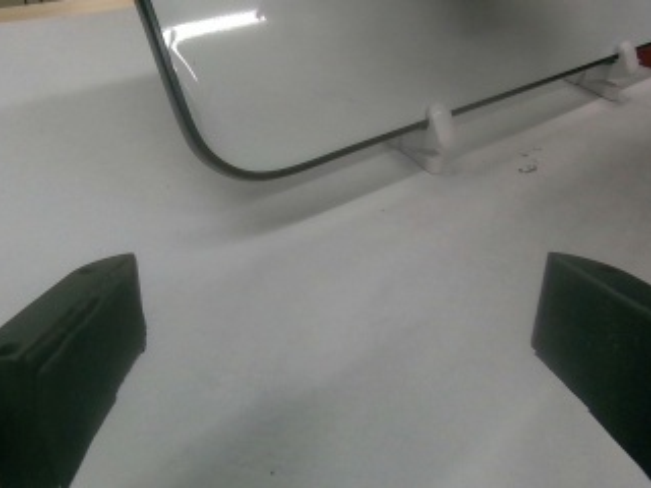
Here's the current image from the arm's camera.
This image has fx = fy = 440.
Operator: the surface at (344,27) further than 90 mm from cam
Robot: yes
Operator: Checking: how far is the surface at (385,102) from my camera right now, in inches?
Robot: The distance between the lens and the surface at (385,102) is 8.1 in.
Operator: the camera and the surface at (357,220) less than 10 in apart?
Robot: yes
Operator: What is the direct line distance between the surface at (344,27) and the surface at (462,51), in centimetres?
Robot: Going straight from the surface at (344,27) to the surface at (462,51) covers 7.1 cm.
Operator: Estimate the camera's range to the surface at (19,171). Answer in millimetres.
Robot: Seen from the camera, the surface at (19,171) lies at a depth of 208 mm.
